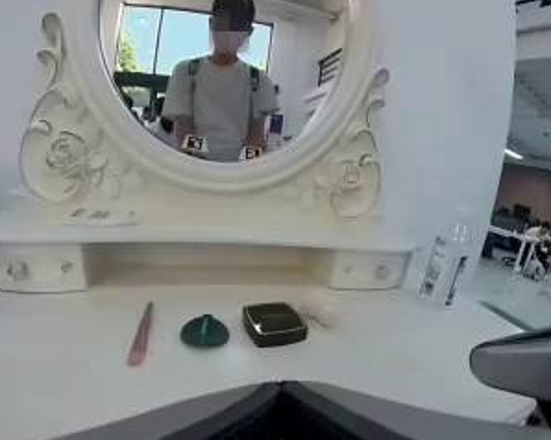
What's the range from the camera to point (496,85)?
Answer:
Approx. 28.0 in.
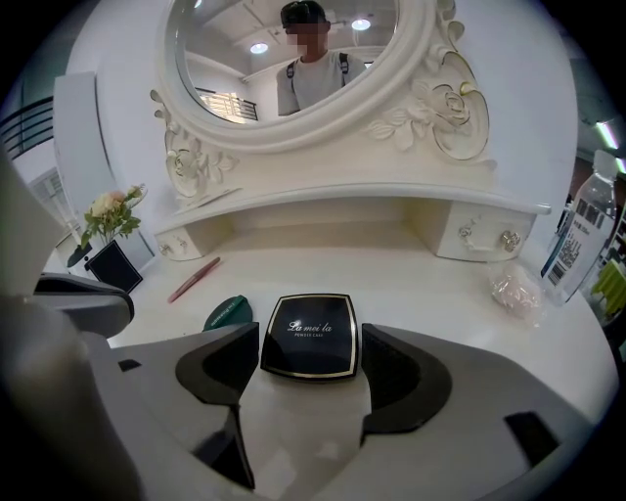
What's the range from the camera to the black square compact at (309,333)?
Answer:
Approx. 3.8 in.
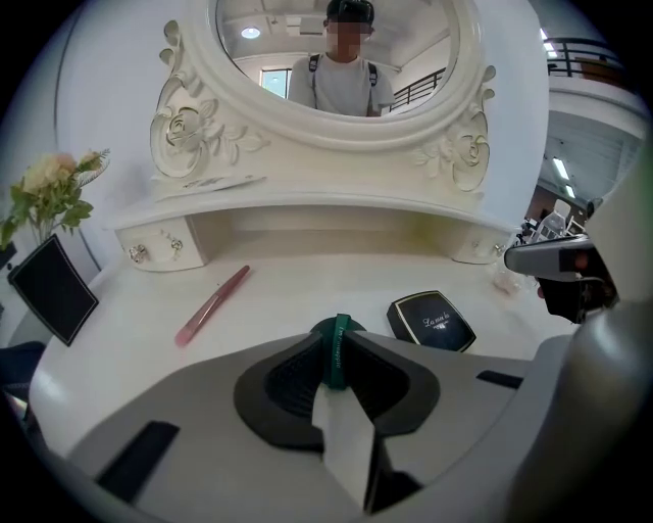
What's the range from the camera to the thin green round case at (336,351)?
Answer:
Approx. 4.1 in.
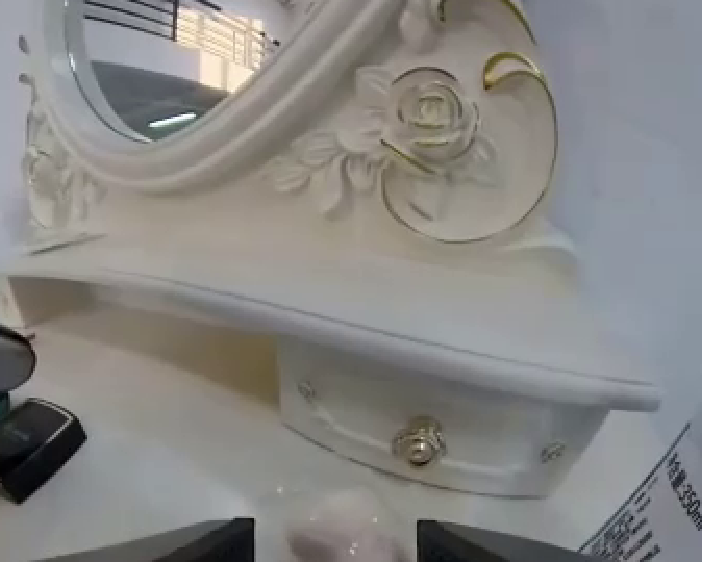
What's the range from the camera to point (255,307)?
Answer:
Approx. 5.7 in.
